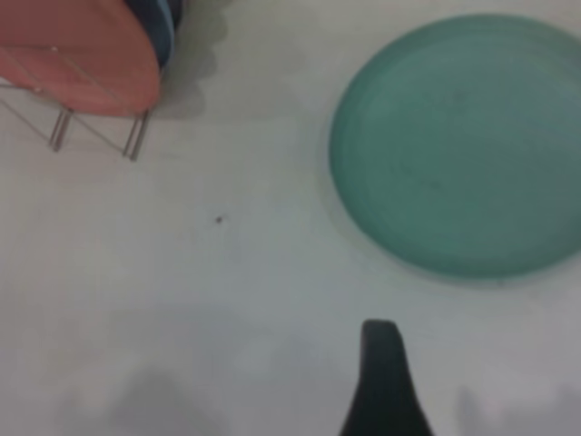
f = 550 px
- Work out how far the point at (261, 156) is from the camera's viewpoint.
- Close to 17.9 inches.
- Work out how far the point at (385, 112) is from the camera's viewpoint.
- Close to 17.0 inches.
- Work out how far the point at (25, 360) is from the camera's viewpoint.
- Close to 17.5 inches.
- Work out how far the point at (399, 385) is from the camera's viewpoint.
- Close to 3.8 inches.
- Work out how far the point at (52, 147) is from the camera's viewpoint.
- Close to 20.4 inches.
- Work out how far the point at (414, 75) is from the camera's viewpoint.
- Close to 17.2 inches.
